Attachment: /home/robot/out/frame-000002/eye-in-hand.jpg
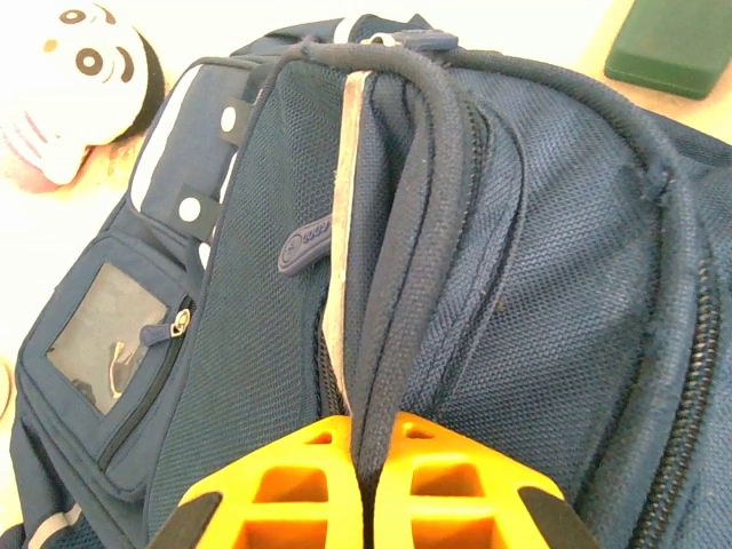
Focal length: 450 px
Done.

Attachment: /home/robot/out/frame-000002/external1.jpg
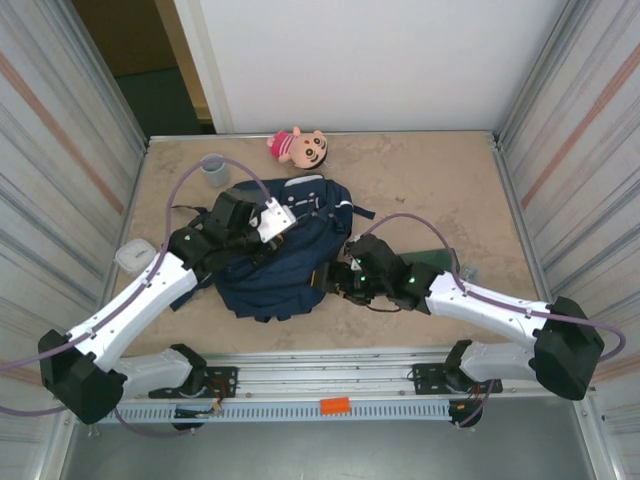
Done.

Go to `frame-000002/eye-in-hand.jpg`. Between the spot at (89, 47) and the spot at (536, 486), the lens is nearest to the spot at (536, 486).
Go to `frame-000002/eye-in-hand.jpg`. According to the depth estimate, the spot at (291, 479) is 7.2 cm from the camera.
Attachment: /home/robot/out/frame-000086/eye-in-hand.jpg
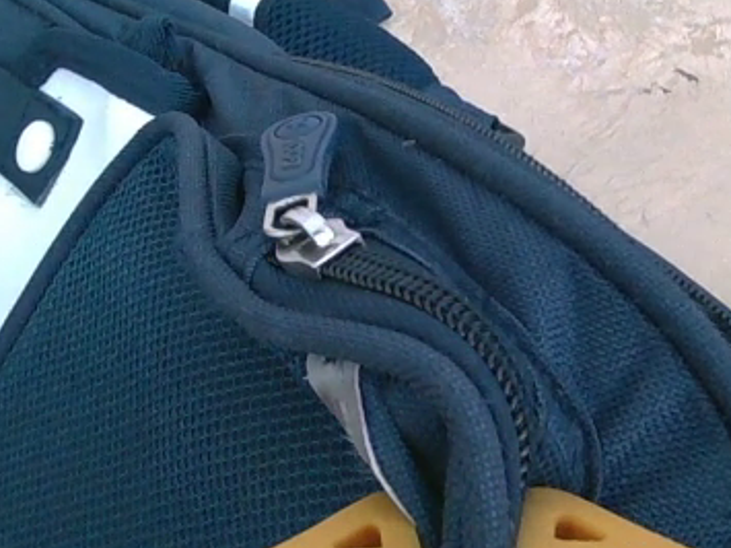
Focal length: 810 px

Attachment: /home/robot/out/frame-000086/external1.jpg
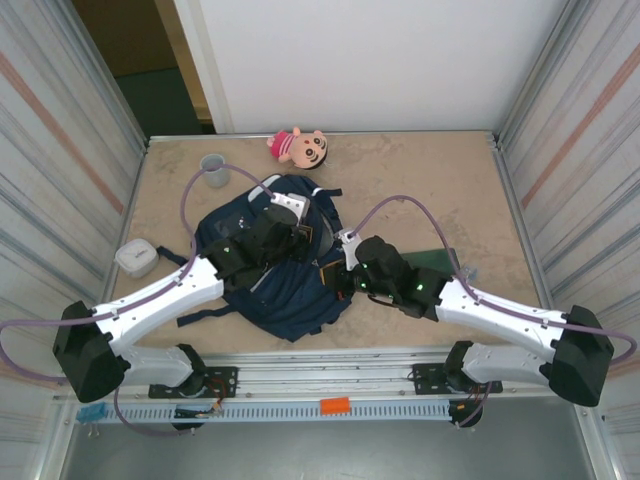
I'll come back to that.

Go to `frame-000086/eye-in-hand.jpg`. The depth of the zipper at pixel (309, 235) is 11.0 cm.
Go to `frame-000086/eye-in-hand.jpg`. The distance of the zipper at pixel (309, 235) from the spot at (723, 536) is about 6.4 cm.
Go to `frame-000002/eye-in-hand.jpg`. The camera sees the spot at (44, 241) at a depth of 41.0 cm.
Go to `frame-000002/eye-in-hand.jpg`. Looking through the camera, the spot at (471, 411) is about 9.9 cm away.
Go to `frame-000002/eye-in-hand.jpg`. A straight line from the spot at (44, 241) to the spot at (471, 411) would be 45.0 cm long.
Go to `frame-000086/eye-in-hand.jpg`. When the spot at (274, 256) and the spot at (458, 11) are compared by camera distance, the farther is the spot at (458, 11).
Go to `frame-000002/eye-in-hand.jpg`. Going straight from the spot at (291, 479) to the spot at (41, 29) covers 42.8 cm.
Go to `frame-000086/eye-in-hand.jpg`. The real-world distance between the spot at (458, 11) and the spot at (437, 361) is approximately 33.6 cm.
